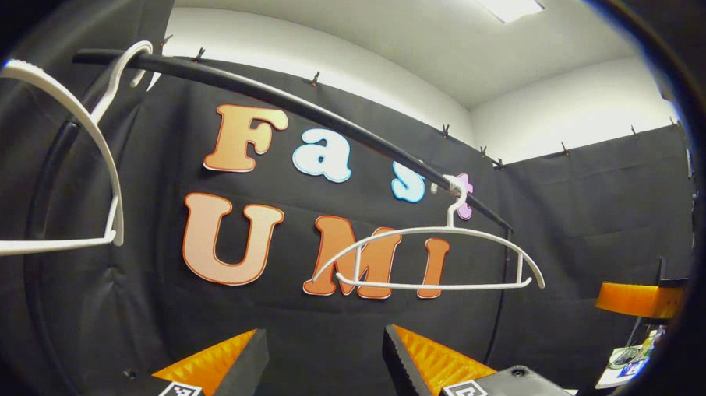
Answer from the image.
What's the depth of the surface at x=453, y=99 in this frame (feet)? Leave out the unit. 7.9
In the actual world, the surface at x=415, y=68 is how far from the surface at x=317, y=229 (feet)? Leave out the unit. 7.0
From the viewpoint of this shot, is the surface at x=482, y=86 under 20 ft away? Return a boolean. true
